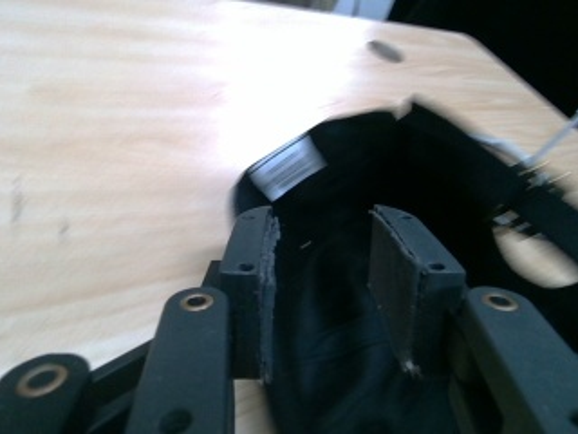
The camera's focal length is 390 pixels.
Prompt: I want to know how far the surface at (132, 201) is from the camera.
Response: 0.224 m

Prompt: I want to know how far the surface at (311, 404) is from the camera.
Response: 0.174 m

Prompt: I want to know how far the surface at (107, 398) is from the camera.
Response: 0.062 m

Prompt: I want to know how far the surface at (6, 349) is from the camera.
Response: 0.157 m

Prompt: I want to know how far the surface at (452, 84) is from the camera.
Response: 0.497 m

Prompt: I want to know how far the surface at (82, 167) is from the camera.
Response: 0.227 m

